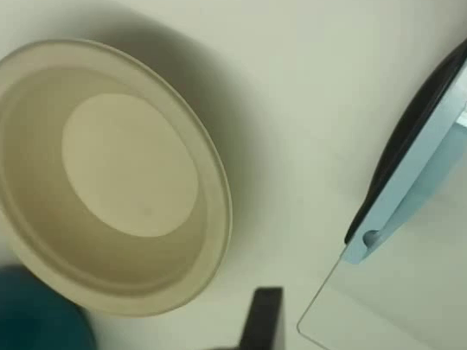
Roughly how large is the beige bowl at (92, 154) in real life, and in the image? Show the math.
True size ≈ 15.6 cm
Edge pixels: (9, 55), (191, 299)
Apparent size = √((191 - 9)² + (299 - 55)²) = 304 px
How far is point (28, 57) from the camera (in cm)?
31.7
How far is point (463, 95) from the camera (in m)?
0.25
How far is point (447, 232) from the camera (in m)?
0.34
